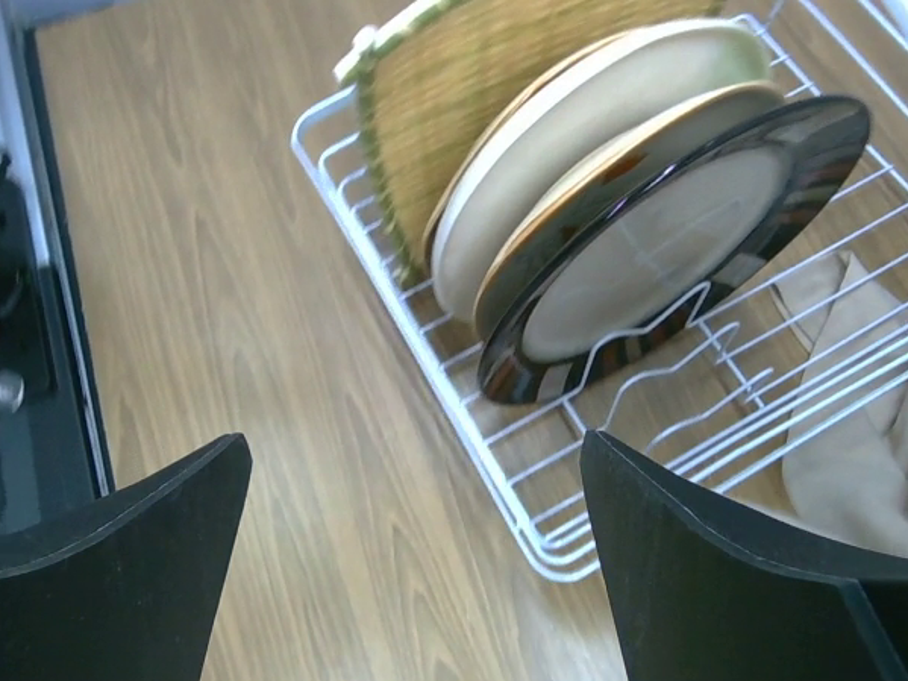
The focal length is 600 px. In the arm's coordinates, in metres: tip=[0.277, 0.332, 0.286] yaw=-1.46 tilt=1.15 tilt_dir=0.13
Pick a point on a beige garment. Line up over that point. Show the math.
Beige garment: at (851, 477)
Spot straight below the gripper: (440, 505)
Error right in the picture ~ 0.258 m
Error up in the picture ~ 0.012 m
Picture right, in the arm's axes = (cos(yaw), sin(yaw)) = (cos(-1.46), sin(-1.46)) = (0.111, -0.994)
Picture up, in the arm's axes = (-sin(yaw), cos(yaw)) = (0.994, 0.111)
Move = error right * picture right + error up * picture up = 0.258 * (0.111, -0.994) + 0.012 * (0.994, 0.111) = (0.041, -0.255) m
Goal = tip + move = (0.277, 0.332) + (0.041, -0.255) = (0.318, 0.077) m
Length of the move = sqrt(0.041**2 + (-0.255)**2) = 0.258 m
Lined up already (within 0.02 m)? 0.258 >= 0.02, so no
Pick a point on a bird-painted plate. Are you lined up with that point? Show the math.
Bird-painted plate: at (713, 219)
Spot straight below the gripper: (440, 505)
Error right in the picture ~ 0.146 m
Error up in the picture ~ 0.133 m
Picture right, in the arm's axes = (cos(yaw), sin(yaw)) = (cos(-1.46), sin(-1.46)) = (0.111, -0.994)
Picture up, in the arm's axes = (-sin(yaw), cos(yaw)) = (0.994, 0.111)
Move = error right * picture right + error up * picture up = 0.146 * (0.111, -0.994) + 0.133 * (0.994, 0.111) = (0.148, -0.130) m
Goal = tip + move = (0.277, 0.332) + (0.148, -0.130) = (0.425, 0.202) m
Length of the move = sqrt(0.148**2 + (-0.130)**2) = 0.197 m
Lined up (within 0.02 m)? 0.197 >= 0.02, so no
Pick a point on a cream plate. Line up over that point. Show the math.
Cream plate: at (652, 69)
Spot straight below the gripper: (440, 505)
Error right in the picture ~ 0.098 m
Error up in the picture ~ 0.168 m
Picture right, in the arm's axes = (cos(yaw), sin(yaw)) = (cos(-1.46), sin(-1.46)) = (0.111, -0.994)
Picture up, in the arm's axes = (-sin(yaw), cos(yaw)) = (0.994, 0.111)
Move = error right * picture right + error up * picture up = 0.098 * (0.111, -0.994) + 0.168 * (0.994, 0.111) = (0.178, -0.079) m
Goal = tip + move = (0.277, 0.332) + (0.178, -0.079) = (0.455, 0.253) m
Length of the move = sqrt(0.178**2 + (-0.079)**2) = 0.195 m
Lined up already (within 0.02 m)? 0.195 >= 0.02, so no
